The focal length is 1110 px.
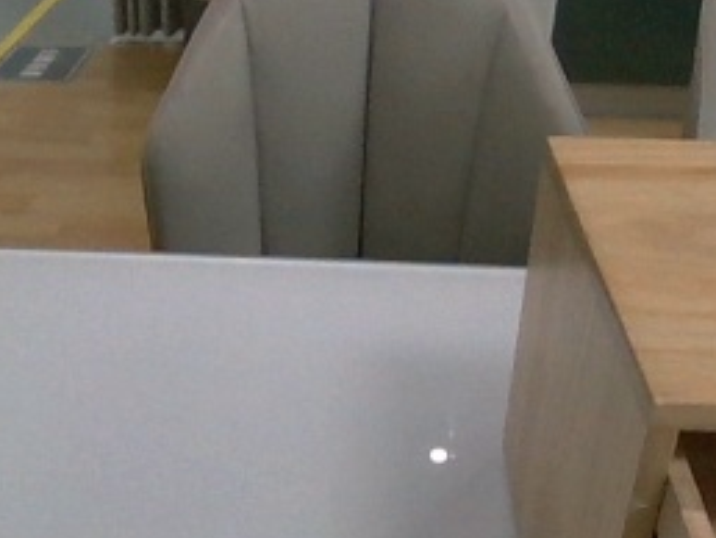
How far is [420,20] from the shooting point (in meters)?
1.007

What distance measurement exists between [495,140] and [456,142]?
0.036m

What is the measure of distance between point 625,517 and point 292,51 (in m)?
0.674

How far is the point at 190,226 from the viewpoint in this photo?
39.71 inches

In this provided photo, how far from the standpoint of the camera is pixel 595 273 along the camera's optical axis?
0.483m

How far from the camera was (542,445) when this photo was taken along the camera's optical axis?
1.892ft

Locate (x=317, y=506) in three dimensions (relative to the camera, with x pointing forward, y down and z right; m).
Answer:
(0.663, 0.144, -0.024)

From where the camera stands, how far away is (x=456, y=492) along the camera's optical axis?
0.681 m

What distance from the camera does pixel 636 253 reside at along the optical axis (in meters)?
0.491

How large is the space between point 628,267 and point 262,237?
0.615m

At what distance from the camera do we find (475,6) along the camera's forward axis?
100.2cm

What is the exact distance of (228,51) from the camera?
977 millimetres

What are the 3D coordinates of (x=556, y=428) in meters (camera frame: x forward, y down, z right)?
(0.546, 0.079, 0.097)

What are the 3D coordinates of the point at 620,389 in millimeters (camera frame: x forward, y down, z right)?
(426, 46, 99)

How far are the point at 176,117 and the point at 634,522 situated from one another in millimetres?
669

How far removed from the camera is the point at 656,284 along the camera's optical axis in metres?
0.463
